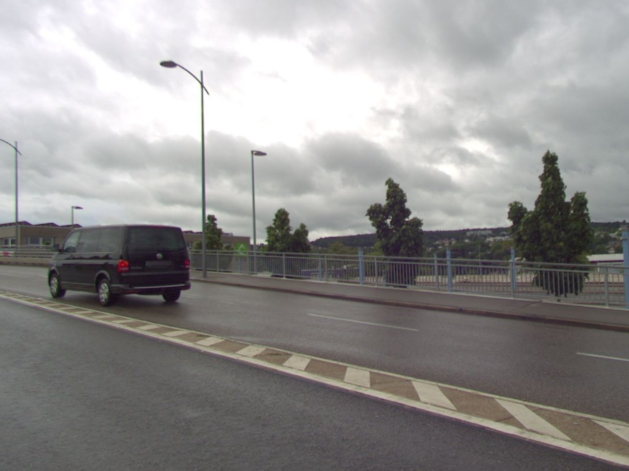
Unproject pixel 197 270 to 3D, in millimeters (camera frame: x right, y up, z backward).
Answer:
(-2707, -806, -12360)

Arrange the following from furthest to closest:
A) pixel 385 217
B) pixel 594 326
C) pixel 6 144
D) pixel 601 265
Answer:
pixel 6 144 > pixel 385 217 > pixel 601 265 > pixel 594 326

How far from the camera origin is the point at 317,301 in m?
14.3

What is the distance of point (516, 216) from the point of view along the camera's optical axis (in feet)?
46.7

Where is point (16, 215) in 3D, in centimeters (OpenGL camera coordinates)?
(-2129, 142, -3961)

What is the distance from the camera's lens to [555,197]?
13335 mm

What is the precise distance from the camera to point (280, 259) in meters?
21.7

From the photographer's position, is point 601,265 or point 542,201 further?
point 542,201

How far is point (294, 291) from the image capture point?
16.5 m

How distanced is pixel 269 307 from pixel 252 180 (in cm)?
1313

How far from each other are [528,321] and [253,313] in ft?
19.9

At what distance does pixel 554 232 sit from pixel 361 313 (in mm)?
5753

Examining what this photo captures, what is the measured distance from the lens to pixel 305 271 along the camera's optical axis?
64.8 feet

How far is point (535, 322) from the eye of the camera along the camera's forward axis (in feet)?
34.6

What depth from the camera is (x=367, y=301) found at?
14261 millimetres

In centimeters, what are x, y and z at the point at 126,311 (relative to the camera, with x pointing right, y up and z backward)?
(-415, -164, -1198)

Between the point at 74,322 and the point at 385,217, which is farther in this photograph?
the point at 385,217

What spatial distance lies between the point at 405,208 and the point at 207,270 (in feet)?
26.0

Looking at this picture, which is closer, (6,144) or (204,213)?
(204,213)

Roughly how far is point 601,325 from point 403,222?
29.2 feet

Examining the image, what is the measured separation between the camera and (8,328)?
9.50 meters

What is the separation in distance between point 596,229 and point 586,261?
3.44 feet

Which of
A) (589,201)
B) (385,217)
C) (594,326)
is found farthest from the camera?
(385,217)
